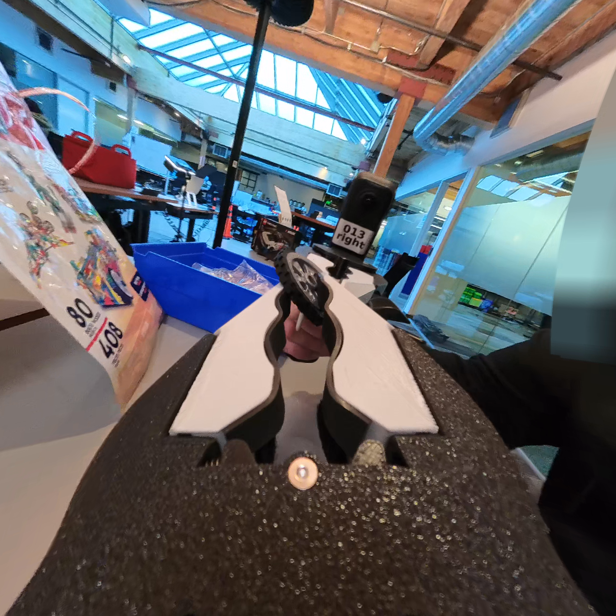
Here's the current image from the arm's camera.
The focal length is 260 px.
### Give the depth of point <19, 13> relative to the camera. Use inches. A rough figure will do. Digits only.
174

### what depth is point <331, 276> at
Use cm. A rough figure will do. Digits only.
22

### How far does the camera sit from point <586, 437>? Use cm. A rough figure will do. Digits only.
28

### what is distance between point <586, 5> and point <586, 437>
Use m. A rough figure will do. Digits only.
3.79

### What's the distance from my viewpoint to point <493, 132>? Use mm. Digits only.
3294

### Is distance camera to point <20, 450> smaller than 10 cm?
no

